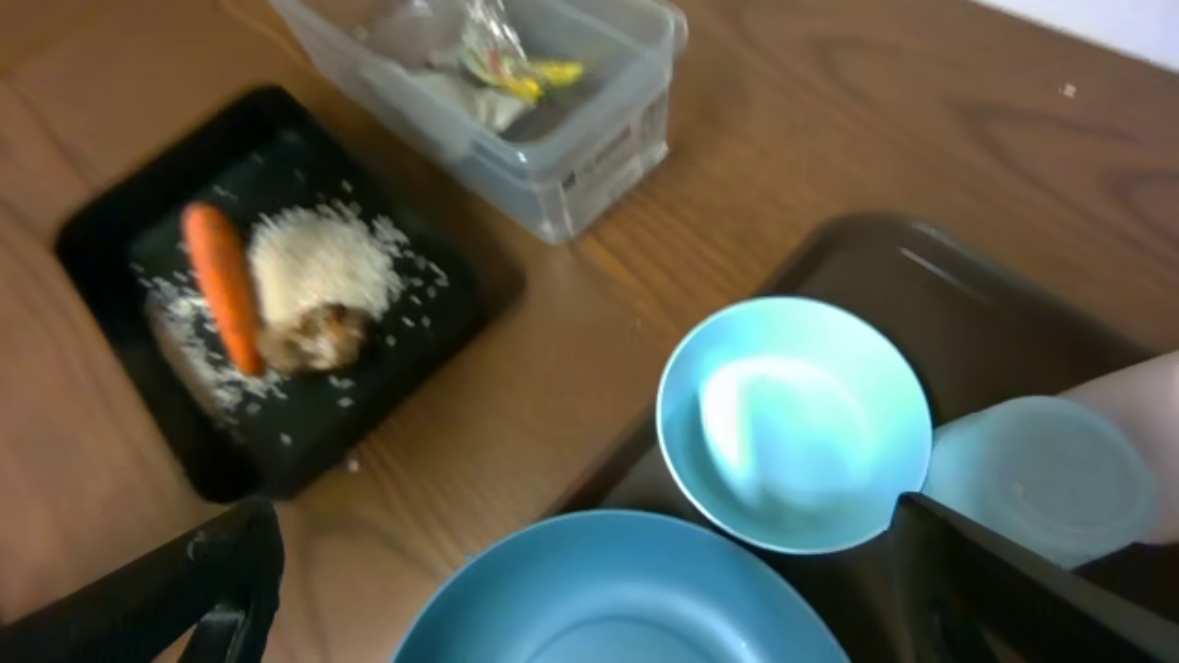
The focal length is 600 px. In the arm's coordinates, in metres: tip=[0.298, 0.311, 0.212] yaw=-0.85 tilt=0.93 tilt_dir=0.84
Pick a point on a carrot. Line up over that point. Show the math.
Carrot: pixel (210, 236)
Going straight down, the gripper lands at: (651, 614)
Offset right in the image ≈ -0.280 m
Offset up in the image ≈ 0.224 m
Image right, in the arm's axes = (cos(yaw), sin(yaw)) = (cos(-0.85), sin(-0.85)) = (0.660, -0.751)
Image up, in the arm's axes = (-sin(yaw), cos(yaw)) = (0.751, 0.660)
Move = offset right * image right + offset up * image up = -0.280 * (0.660, -0.751) + 0.224 * (0.751, 0.660) = (-0.017, 0.358) m
New position = tip + move = (0.298, 0.311) + (-0.017, 0.358) = (0.281, 0.669) m
Distance to move = sqrt((-0.017)^2 + 0.358^2) = 0.358 m
Lined up already (within 0.02 m)? 0.358 >= 0.02, so no
